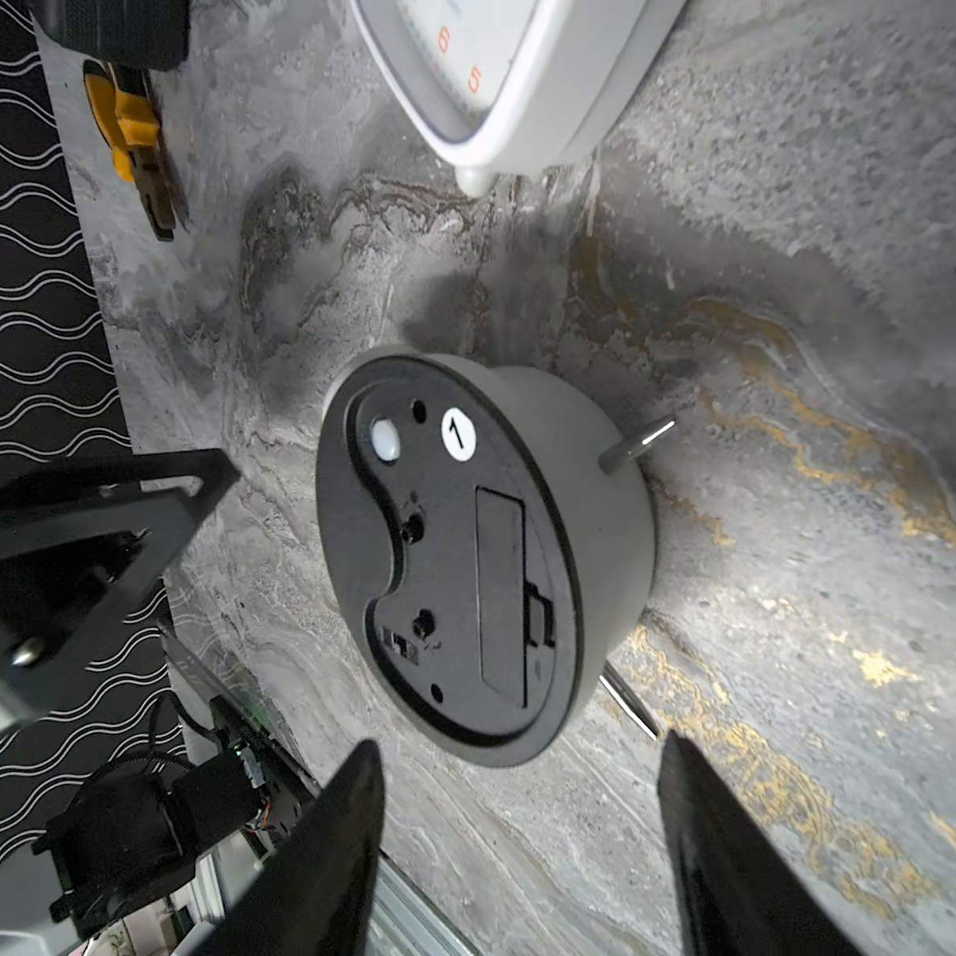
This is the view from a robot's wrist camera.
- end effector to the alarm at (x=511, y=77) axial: 7.4 cm
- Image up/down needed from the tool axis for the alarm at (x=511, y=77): up
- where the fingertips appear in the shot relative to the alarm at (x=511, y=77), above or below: below
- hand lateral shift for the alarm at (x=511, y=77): 0.5 cm left
